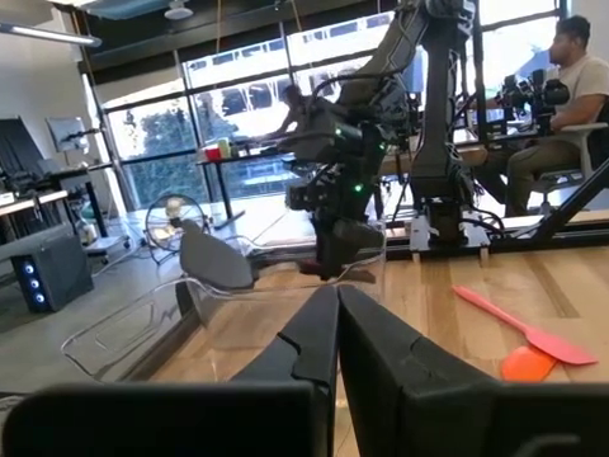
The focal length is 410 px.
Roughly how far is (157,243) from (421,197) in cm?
369.7

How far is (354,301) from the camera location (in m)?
0.09

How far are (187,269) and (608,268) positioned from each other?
1.825 ft

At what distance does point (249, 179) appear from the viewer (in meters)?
4.68

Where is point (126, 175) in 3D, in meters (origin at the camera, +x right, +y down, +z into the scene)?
(-2.174, -0.641, 4.980)

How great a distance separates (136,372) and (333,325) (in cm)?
46.5

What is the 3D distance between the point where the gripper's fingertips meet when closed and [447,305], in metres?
0.47

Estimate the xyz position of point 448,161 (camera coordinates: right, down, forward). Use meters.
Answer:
(0.226, -0.104, 0.647)

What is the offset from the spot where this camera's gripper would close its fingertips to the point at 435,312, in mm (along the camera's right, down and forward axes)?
(159, 88, 417)

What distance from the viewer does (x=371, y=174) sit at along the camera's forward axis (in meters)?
0.52

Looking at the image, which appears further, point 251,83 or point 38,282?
point 251,83

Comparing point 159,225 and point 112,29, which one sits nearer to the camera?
point 159,225

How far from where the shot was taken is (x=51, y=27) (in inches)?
166.16

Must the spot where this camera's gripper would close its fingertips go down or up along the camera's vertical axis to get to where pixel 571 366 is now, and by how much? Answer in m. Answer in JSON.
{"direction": "down", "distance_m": 0.110}

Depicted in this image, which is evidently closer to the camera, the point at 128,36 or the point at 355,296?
the point at 355,296

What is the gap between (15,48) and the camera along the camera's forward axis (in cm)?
398.7

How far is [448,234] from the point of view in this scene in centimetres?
69.4

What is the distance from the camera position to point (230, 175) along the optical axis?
4694 millimetres

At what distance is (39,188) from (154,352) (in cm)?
377.8

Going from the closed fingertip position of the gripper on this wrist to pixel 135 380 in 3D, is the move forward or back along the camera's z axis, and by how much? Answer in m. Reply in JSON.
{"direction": "forward", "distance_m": 0.356}

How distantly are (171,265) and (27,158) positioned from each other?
1.59m

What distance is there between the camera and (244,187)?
4713 mm

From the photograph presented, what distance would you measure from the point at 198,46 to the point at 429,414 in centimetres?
490.8

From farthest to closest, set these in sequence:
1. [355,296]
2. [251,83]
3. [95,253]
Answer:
[251,83], [95,253], [355,296]

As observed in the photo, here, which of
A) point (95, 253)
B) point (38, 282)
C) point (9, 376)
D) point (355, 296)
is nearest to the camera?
point (355, 296)

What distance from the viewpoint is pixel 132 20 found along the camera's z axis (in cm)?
442.1

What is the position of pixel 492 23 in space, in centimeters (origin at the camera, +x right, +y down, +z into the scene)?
(155.5, -169.1, 340.1)
